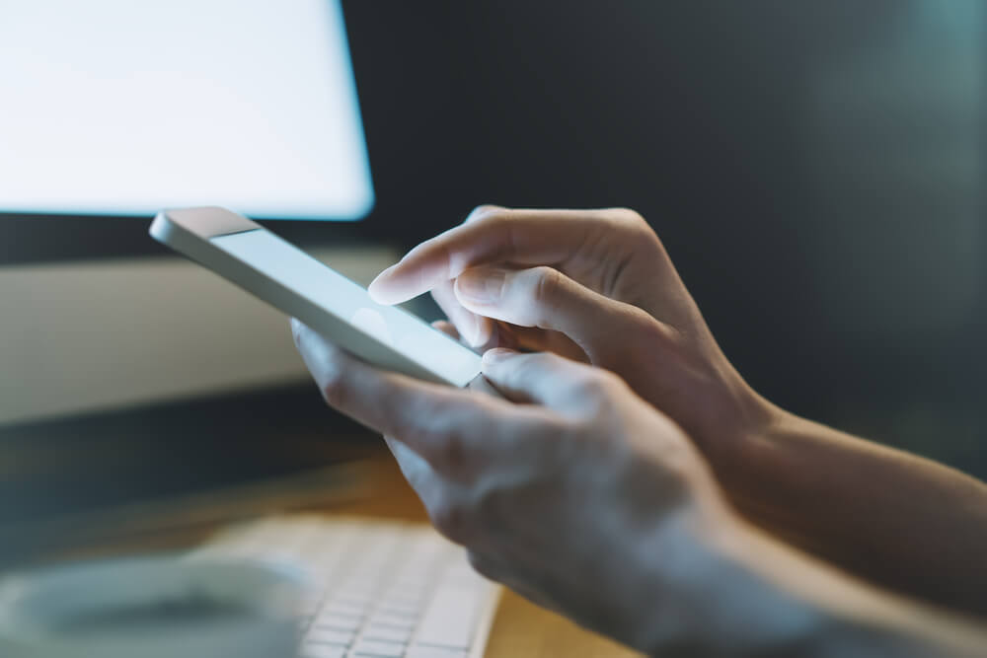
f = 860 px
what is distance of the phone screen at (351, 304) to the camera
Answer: 0.295 m.
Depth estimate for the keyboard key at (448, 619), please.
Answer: 0.309 m.
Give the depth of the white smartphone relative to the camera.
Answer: 0.274 m.
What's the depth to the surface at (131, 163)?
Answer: 0.403 m.
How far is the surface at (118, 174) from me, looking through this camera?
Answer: 0.399 m.
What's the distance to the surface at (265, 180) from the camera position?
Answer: 0.461 m.
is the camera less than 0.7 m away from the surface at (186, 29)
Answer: Yes.
